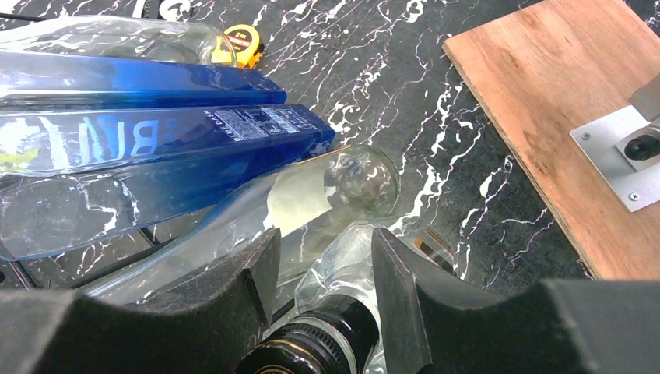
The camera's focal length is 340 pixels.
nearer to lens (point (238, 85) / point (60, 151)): Point (60, 151)
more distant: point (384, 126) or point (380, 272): Point (384, 126)
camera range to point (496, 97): 38.9 centimeters
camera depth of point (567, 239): 34.1 centimeters
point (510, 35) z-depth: 41.5 centimeters
